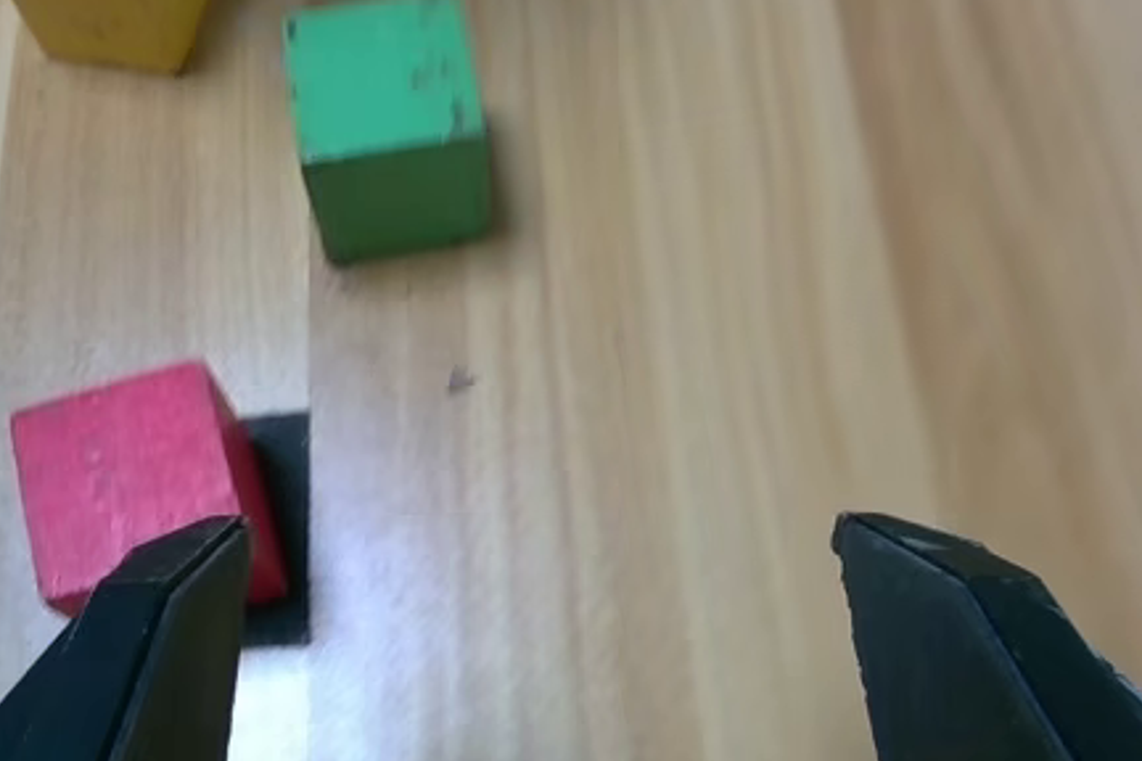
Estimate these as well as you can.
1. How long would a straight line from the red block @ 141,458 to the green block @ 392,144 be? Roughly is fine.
about 8 cm
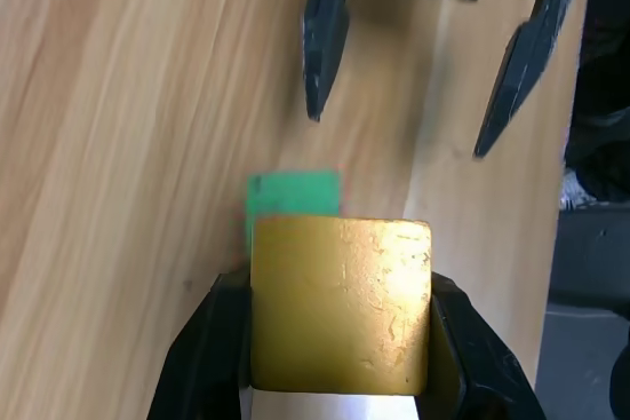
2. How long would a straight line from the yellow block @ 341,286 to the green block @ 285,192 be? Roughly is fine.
about 10 cm
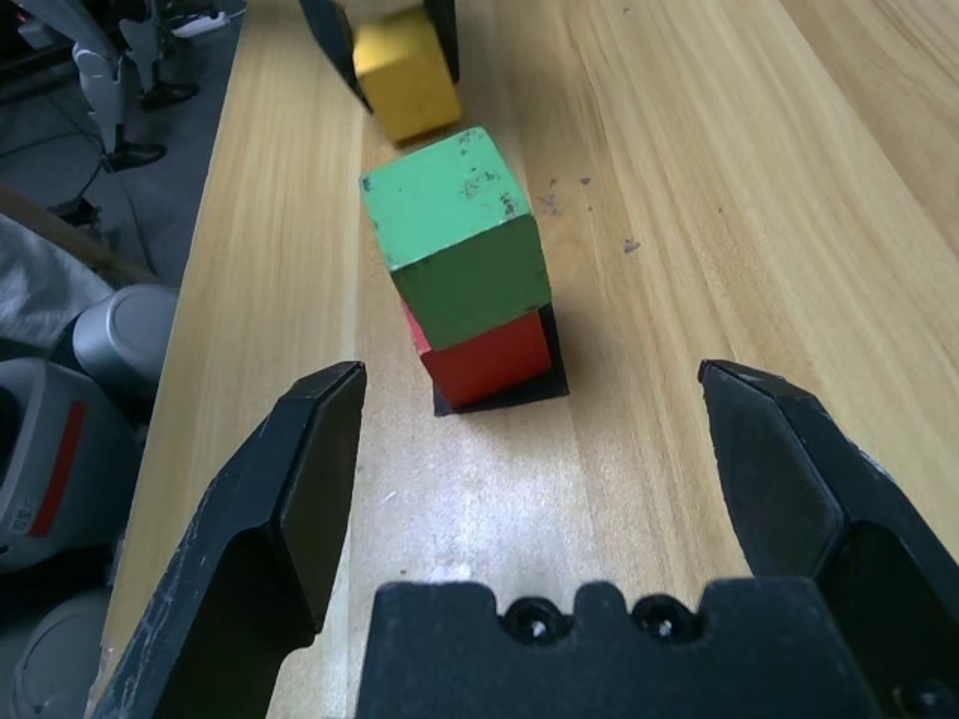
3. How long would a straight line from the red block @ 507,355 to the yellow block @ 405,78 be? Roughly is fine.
about 16 cm
